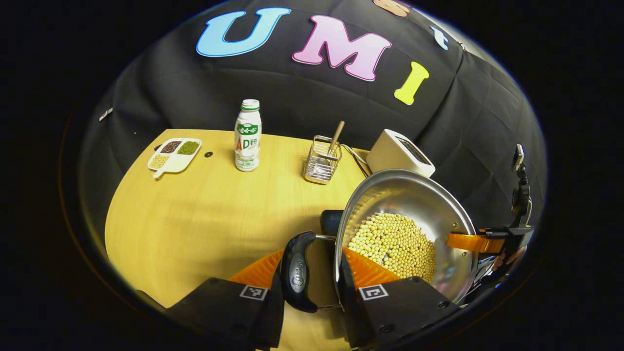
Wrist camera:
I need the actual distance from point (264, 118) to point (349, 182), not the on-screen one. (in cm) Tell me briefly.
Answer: The 3D distance between point (264, 118) and point (349, 182) comes to 41.7 cm.
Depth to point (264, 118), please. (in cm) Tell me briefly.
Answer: The z-distance from the camera to point (264, 118) is 54.7 cm.
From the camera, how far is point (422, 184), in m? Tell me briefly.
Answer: The distance between the lens and point (422, 184) is 0.221 m.
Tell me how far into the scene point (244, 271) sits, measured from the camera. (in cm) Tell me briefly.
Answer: Seen from the camera, point (244, 271) lies at a depth of 8.7 cm.
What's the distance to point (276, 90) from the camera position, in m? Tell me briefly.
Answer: Relative to the camera, point (276, 90) sits at a depth of 0.470 m.
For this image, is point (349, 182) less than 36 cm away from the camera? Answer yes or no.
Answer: No.
